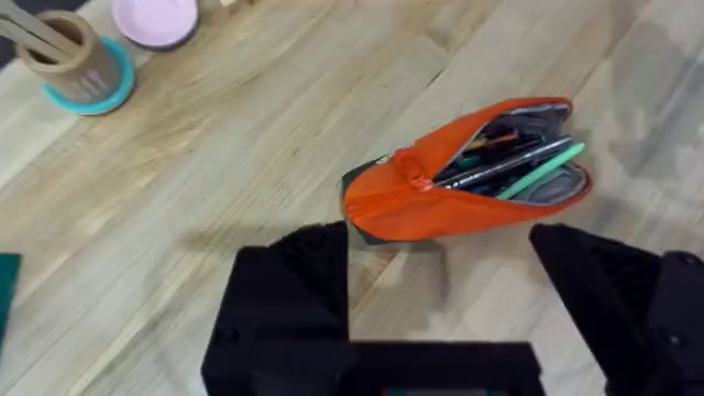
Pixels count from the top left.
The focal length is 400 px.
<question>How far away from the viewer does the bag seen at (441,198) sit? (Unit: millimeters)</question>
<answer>The camera is 322 millimeters from the bag seen at (441,198).</answer>
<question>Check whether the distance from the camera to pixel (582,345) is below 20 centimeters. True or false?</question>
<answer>false</answer>
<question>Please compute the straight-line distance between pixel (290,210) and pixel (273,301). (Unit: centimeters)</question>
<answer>About 28.2 centimeters apart.</answer>
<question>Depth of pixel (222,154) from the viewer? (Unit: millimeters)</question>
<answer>397 millimeters from the camera.</answer>
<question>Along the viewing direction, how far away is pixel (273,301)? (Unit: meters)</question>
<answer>It's 0.117 meters away.</answer>
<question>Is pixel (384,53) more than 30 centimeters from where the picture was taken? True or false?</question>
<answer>true</answer>
